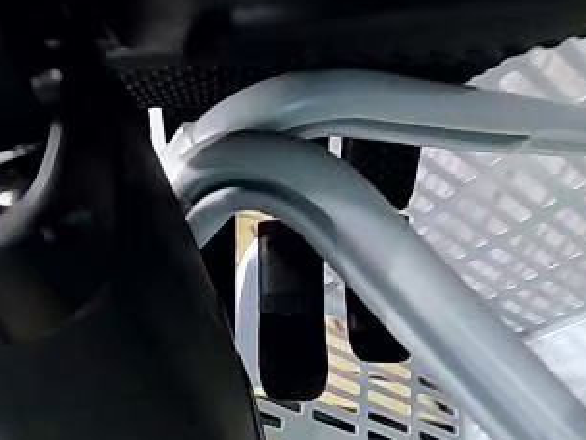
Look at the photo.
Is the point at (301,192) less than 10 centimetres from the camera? yes
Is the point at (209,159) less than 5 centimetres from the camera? no
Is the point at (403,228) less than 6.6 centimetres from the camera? no
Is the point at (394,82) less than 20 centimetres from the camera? yes
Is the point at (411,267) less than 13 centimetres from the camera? yes
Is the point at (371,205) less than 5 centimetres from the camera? no
